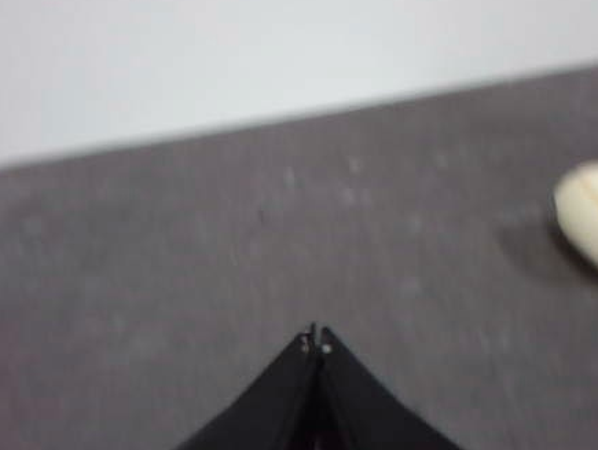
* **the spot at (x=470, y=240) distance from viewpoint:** 44 cm
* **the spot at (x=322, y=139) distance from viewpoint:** 67 cm
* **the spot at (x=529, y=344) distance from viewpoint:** 33 cm
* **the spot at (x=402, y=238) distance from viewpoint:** 46 cm
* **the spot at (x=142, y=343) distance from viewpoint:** 39 cm
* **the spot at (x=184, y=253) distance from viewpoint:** 49 cm
